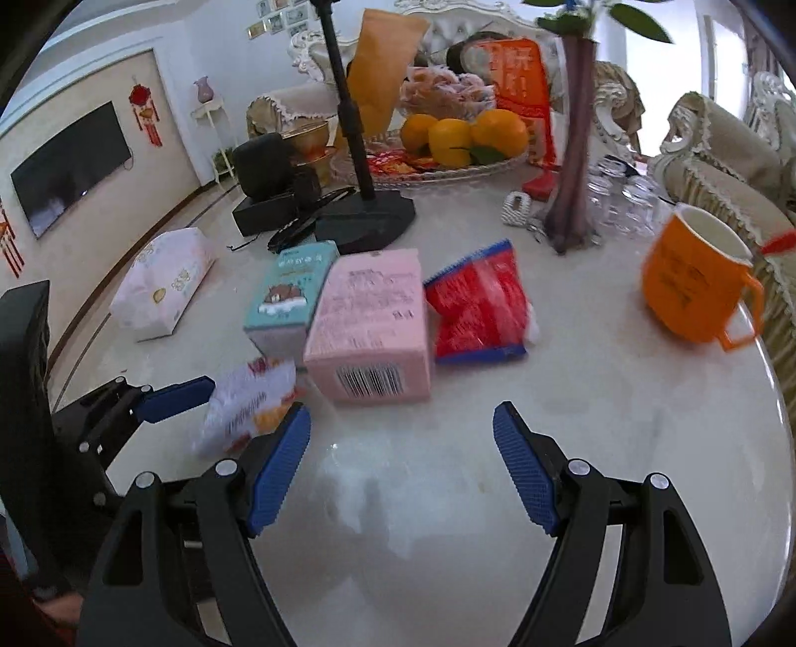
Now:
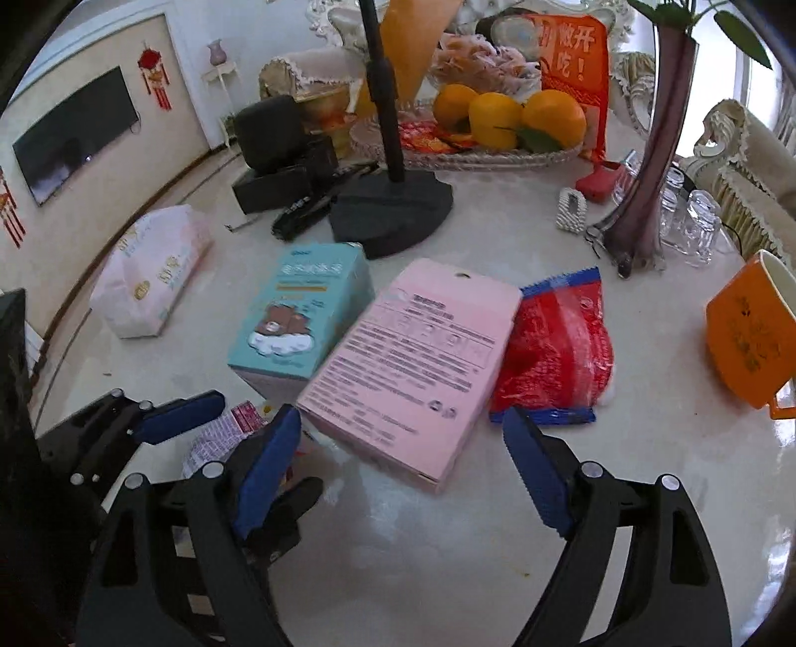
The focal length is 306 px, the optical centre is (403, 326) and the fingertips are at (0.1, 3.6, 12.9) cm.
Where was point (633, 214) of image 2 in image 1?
[563, 200]
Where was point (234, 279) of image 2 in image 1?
[236, 286]
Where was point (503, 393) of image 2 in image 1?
[442, 340]
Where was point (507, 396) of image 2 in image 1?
[445, 341]
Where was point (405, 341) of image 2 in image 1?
[365, 301]
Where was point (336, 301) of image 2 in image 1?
[320, 277]
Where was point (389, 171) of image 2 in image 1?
[361, 192]
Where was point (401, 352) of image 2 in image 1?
[362, 309]
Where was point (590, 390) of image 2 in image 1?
[514, 329]
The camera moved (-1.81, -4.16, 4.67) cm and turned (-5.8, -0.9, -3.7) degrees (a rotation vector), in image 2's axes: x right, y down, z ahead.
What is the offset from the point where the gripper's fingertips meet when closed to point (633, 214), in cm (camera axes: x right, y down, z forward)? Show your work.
Match in image 1: (563, 200)
Lens distortion: too large to triangulate
Depth by eye ≈ 17.8 cm
Right of the camera ≈ 18.2 cm
Down from the camera ≈ -8.8 cm
From the fingertips = (right, down, depth) - fingertips = (18.2, -8.8, 17.8) - (0.1, 3.6, 12.9) = (18.1, -12.4, 4.9) cm
Between the fingers? no
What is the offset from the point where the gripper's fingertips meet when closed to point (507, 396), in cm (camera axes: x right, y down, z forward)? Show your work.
Match in image 1: (445, 341)
Lens distortion: small
Without the rotation = (445, 341) rotated by (5.8, 0.9, 3.7) degrees = (450, 313)
Shift in y = 313 - 396 = -83 px
Pixels from centre = 313 - 326 = -13 px
Depth = (focal length × move down - pixels from centre × move ahead) / shift = (306 × (-4.16) - (-13) × 4.67) / (-83) = (-1272.96 - (-60.71)) / (-83) = -1212.25 / (-83) = 14.6 cm
Right of the camera ≈ 5.3 cm
Down from the camera ≈ 3.6 cm
From the fingertips = (right, down, depth) - fingertips = (5.3, 3.6, 14.6) - (0.1, 3.6, 12.9) = (5.2, 0.0, 1.7) cm
Between the fingers? no
